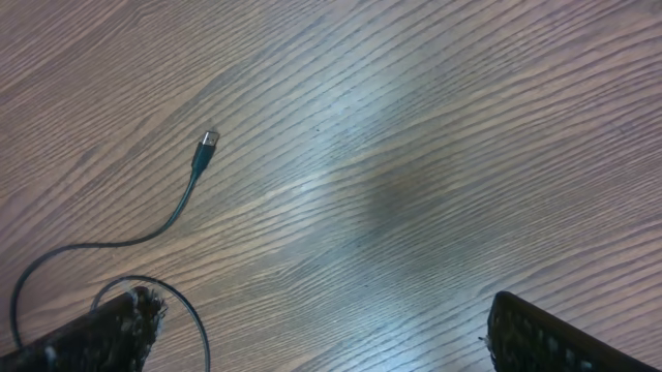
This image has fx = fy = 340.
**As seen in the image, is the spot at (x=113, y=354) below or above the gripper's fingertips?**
In the image, the spot at (x=113, y=354) is below the gripper's fingertips.

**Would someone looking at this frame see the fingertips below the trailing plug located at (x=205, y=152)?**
Yes.

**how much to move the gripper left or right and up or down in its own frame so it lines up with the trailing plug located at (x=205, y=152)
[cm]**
Shift 11.9 cm to the left and 3.4 cm down.

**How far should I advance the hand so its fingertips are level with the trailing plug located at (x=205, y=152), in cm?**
About 23.2 cm.

